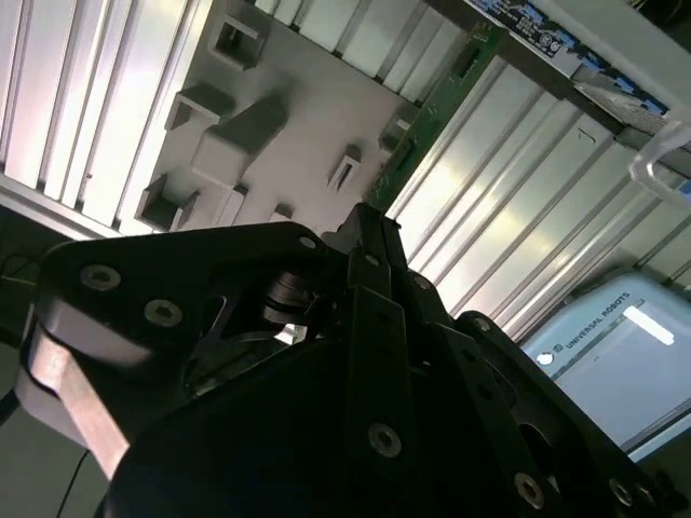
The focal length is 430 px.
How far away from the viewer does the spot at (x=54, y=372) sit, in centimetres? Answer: 7.4 cm.
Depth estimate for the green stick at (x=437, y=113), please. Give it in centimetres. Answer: 16.8 cm.
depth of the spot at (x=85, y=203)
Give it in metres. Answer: 0.434 m.
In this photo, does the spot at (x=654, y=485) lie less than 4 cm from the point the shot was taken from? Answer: Nope.
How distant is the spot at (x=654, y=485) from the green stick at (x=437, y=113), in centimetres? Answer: 13.4 cm.
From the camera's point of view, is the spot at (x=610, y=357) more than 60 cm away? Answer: Nope.
